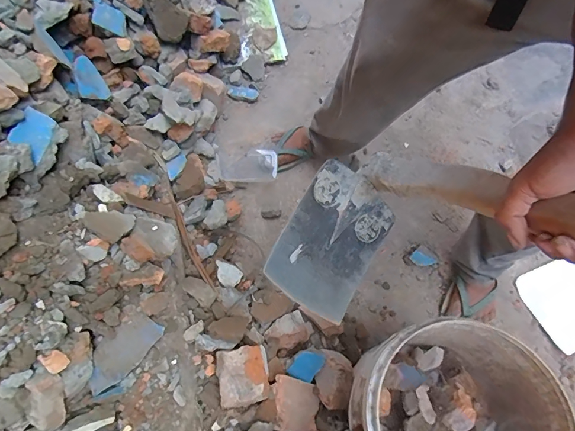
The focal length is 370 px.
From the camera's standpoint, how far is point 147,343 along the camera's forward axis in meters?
0.77

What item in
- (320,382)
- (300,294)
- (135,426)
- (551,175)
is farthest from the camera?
(320,382)

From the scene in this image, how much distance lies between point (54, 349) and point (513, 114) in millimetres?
1331

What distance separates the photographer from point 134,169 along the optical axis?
0.87m

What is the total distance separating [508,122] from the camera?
1.16 meters

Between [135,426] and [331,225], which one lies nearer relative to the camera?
[331,225]

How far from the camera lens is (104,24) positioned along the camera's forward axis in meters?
0.89

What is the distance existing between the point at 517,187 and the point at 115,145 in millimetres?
846

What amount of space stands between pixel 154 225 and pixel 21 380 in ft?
1.15

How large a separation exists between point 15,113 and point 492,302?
1.12m

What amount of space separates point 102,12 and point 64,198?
481 mm

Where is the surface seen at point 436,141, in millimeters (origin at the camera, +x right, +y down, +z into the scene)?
(450, -225, 1151)

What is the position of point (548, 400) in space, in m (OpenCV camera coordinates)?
(0.422, 0.300, 0.620)

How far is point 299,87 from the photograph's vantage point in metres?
1.22

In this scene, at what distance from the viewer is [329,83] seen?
1200 millimetres

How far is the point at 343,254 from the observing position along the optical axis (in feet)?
2.01

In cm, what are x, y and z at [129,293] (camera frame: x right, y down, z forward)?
(-33.0, 16.4, 77.5)

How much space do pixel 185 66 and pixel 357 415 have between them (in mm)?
963

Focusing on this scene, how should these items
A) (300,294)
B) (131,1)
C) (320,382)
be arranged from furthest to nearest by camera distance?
(131,1) → (320,382) → (300,294)

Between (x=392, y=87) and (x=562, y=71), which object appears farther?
(x=562, y=71)

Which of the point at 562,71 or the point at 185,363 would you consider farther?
the point at 562,71

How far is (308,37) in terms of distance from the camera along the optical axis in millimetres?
1268

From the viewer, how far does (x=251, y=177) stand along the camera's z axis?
1068 millimetres
